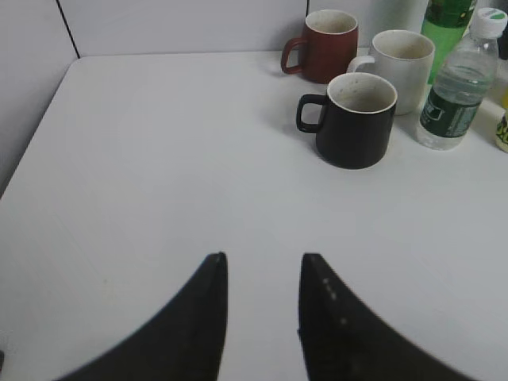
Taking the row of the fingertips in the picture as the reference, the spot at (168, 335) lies below it.
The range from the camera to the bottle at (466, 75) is 436 mm.
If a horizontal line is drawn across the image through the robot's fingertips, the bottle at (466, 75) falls above it.
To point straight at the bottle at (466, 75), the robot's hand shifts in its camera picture up.
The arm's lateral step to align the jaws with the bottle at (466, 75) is 230 mm to the right.
